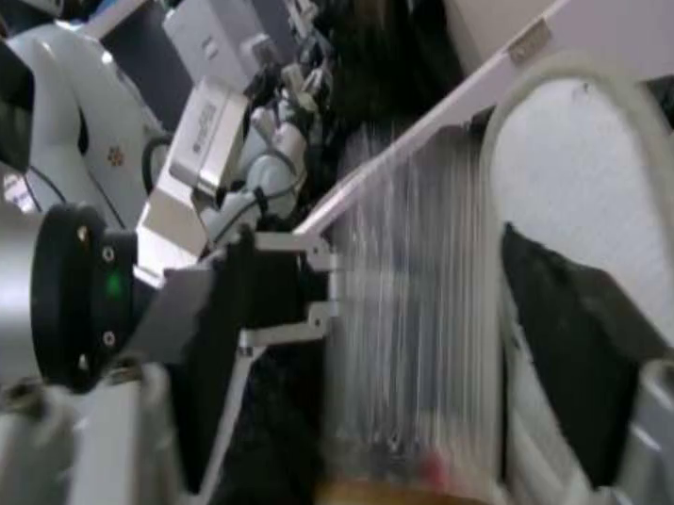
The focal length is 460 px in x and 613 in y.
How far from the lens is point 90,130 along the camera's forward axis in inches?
33.12

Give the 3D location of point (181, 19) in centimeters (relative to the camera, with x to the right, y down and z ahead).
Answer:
(-82.3, -92.9, 244.8)

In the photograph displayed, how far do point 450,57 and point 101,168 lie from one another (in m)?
0.693

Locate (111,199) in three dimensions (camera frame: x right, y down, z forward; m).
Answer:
(-0.424, -0.076, 0.869)

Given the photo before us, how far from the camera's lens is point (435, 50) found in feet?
3.010

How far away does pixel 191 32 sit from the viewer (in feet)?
8.017

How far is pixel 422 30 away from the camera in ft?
2.991

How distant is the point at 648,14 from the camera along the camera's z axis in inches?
17.63

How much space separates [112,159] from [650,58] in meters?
0.848

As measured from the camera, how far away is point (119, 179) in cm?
88.0

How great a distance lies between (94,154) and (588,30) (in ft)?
2.626

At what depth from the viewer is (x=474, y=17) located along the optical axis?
2.763ft

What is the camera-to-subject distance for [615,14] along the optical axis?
44.1 centimetres

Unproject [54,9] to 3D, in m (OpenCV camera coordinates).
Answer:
(-0.537, -0.346, 0.879)

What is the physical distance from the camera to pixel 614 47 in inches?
17.57
